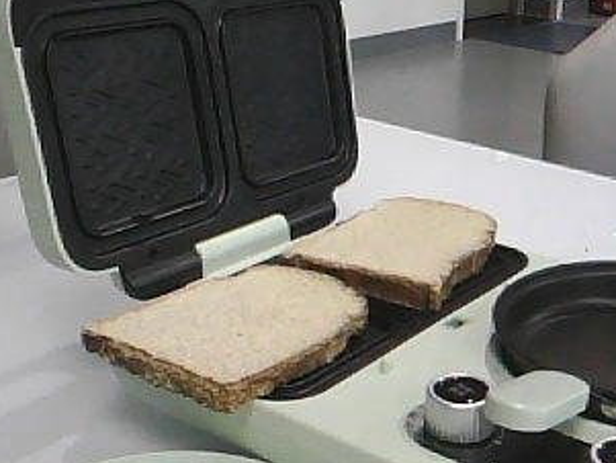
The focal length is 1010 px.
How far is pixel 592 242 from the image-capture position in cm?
83.3

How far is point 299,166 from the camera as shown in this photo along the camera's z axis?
70.4 centimetres

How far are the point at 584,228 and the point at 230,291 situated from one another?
407 mm

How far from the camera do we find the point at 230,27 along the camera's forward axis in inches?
25.23

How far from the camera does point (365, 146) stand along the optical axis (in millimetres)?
1100

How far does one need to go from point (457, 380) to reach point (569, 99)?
3.357ft

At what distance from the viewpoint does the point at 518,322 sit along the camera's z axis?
552mm

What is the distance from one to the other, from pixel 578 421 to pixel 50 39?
33.1cm

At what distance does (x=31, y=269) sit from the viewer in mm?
796

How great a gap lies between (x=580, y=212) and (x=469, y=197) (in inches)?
4.12

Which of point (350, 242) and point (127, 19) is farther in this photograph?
point (350, 242)

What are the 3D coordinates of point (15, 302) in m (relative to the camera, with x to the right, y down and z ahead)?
(-0.204, 0.051, 0.741)

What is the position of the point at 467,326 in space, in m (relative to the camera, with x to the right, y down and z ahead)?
(0.090, 0.054, 0.563)

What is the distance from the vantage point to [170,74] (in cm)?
61.3

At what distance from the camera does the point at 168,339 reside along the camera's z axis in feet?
1.724

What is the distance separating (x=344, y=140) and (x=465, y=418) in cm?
32.8

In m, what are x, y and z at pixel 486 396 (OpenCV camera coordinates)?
(0.081, 0.075, 0.449)

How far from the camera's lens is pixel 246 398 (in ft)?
1.569

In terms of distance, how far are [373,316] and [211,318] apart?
0.094 meters
